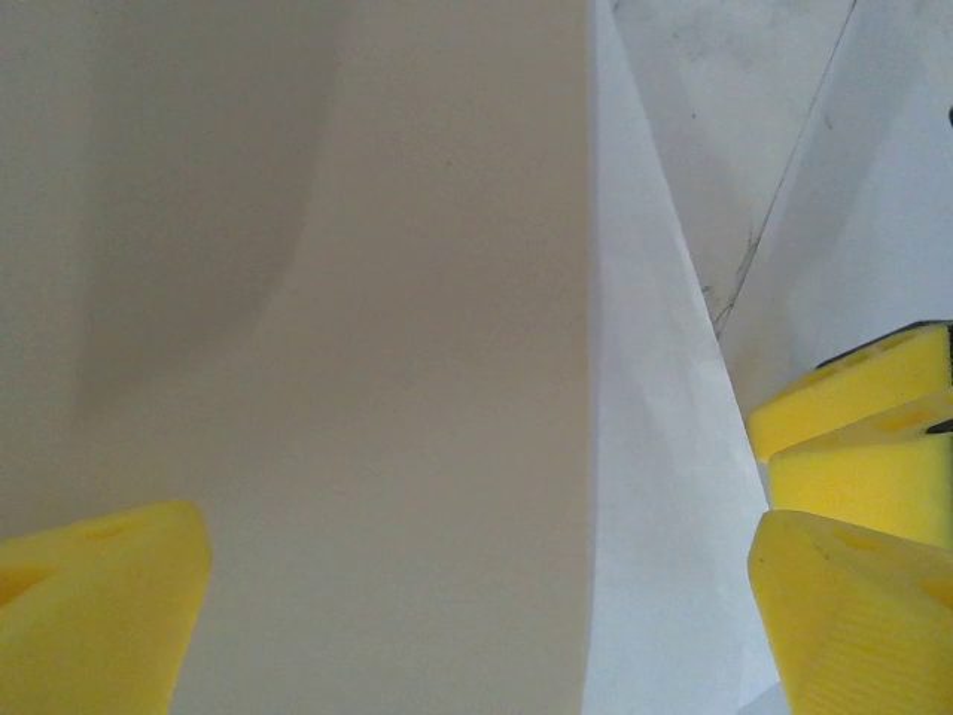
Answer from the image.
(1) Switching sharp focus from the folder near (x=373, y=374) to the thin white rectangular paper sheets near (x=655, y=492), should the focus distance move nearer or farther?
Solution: Farther
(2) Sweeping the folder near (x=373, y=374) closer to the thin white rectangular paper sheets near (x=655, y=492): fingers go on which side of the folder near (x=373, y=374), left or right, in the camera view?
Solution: Left
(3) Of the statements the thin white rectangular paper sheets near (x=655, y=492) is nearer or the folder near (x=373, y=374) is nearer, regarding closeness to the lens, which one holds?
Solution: The folder is nearer
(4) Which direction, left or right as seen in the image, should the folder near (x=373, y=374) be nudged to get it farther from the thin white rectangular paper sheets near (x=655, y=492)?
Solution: Left
